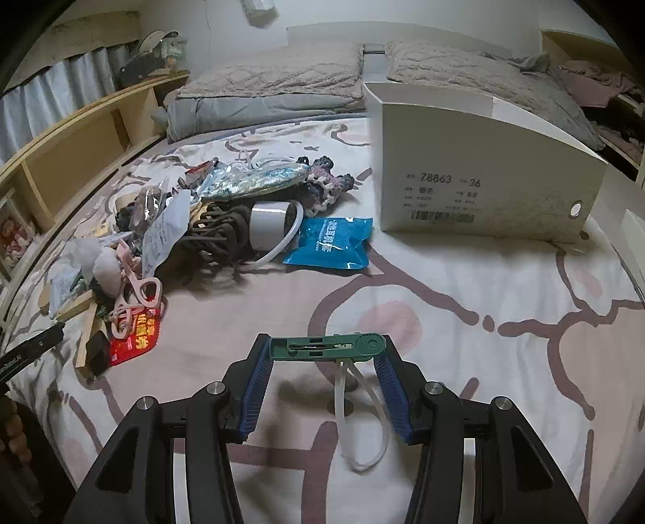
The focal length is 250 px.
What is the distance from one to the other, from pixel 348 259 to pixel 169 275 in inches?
6.64

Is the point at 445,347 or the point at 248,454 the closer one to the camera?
the point at 248,454

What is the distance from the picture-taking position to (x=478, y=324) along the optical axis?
14.1cm

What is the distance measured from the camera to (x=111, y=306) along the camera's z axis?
17.8cm

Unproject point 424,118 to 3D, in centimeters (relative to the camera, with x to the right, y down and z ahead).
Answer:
(7.0, -11.2, 13.8)

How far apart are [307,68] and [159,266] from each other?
0.858 meters

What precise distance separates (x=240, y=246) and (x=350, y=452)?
0.537 feet

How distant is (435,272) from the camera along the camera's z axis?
0.175 metres

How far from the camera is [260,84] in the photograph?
2.139 ft

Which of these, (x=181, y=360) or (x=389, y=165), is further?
(x=389, y=165)

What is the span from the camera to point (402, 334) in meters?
0.145

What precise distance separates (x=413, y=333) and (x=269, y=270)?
0.386 feet

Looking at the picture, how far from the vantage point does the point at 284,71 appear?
64.9 centimetres

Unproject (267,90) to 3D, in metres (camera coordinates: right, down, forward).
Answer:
(-0.198, -0.638, 0.659)

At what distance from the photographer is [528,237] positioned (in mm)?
193

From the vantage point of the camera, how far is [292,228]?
7.51 inches

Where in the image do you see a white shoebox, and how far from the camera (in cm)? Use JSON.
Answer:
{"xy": [484, 181], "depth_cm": 16.4}

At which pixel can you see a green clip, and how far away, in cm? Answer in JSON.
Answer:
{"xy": [328, 347], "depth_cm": 10.3}

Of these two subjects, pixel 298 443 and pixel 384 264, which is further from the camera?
pixel 384 264
